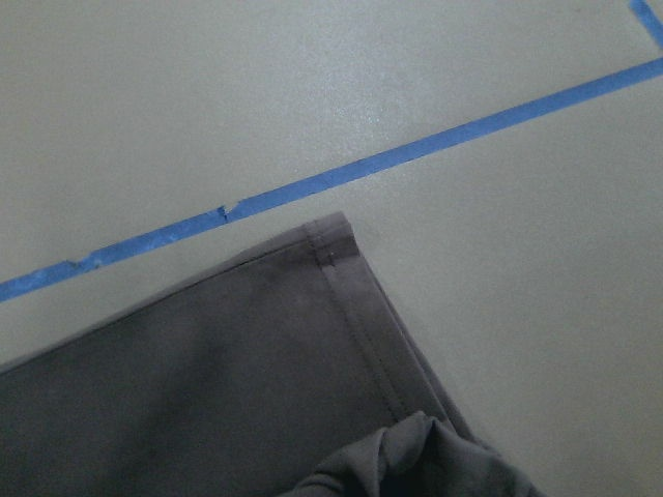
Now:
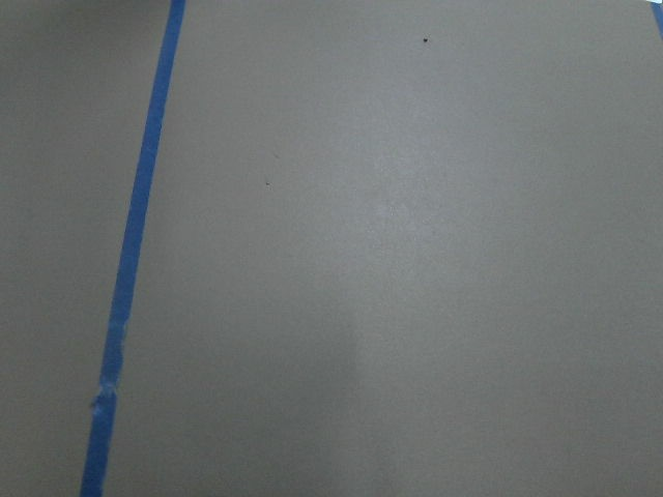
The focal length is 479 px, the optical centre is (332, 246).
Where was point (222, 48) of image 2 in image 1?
out of view
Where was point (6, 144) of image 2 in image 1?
out of view
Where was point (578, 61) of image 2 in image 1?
out of view
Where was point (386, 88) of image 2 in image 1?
out of view
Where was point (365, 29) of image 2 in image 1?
out of view
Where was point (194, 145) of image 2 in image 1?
out of view
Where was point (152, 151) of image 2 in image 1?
out of view
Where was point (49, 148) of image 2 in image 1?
out of view
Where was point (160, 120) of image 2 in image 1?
out of view
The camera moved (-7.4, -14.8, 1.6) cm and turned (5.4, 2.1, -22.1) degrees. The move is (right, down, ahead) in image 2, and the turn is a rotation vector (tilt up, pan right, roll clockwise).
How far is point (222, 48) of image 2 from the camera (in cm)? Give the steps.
Match in image 1: out of view, so can't triangulate
Depth ≈ 34.0 cm
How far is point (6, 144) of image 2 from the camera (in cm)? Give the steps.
Match in image 1: out of view, so can't triangulate
Depth ≈ 28.5 cm
